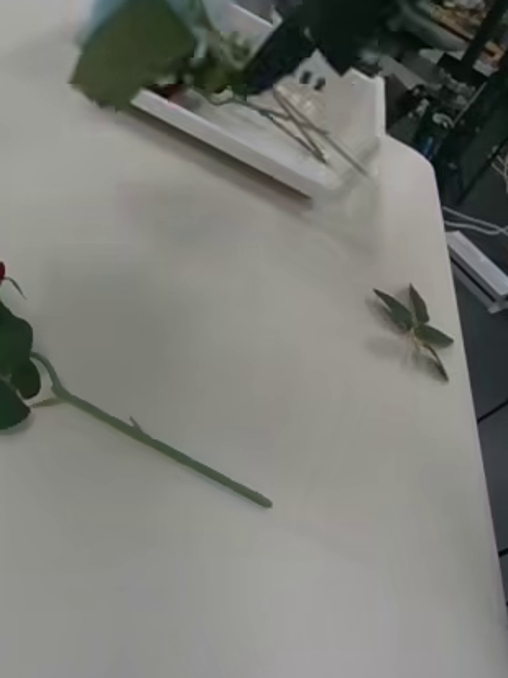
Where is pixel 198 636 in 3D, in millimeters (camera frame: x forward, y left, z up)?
(385, 33, -172)

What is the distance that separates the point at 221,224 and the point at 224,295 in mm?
119

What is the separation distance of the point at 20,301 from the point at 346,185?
1.489 ft

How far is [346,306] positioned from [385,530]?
0.874 feet

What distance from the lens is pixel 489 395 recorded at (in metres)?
2.18

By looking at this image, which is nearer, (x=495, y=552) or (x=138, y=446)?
(x=138, y=446)

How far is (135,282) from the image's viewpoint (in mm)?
573

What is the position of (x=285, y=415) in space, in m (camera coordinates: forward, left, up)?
(0.543, -0.026, -0.063)

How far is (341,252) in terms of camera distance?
781 mm

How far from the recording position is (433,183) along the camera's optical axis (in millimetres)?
1102

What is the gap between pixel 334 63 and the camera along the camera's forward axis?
1.557ft

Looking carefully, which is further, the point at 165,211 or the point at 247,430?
the point at 165,211

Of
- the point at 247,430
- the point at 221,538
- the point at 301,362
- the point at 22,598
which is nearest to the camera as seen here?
the point at 22,598

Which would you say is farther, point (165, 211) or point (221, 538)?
point (165, 211)

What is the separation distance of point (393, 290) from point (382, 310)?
0.178 ft

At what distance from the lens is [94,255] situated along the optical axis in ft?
1.88

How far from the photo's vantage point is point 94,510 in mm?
408

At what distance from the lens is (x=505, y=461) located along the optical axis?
198.9 cm

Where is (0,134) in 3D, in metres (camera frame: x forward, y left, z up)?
(0.637, 0.258, 0.209)

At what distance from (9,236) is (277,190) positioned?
381mm

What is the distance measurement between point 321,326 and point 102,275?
22.5 cm

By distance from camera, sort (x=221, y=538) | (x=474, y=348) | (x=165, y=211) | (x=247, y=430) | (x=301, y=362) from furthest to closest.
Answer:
(x=474, y=348) > (x=165, y=211) > (x=301, y=362) > (x=247, y=430) > (x=221, y=538)

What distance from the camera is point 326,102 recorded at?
38.21 inches
